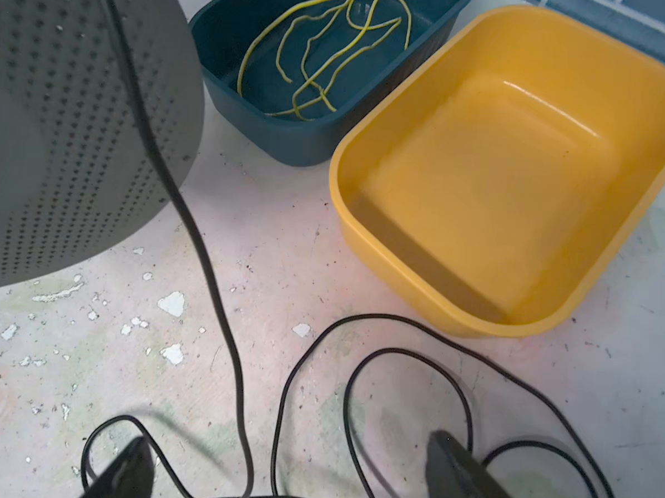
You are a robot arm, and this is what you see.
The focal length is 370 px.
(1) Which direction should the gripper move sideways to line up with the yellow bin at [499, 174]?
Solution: Right
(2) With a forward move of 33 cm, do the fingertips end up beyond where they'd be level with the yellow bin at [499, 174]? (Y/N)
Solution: Y
